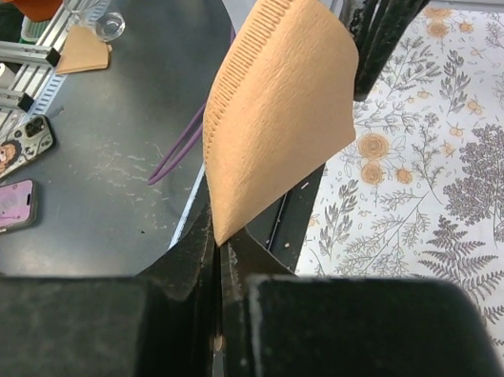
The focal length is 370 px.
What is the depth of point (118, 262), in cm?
52.6
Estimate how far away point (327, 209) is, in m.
0.488
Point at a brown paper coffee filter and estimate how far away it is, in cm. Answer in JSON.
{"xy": [278, 117], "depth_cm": 9.2}
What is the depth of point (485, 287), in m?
0.032
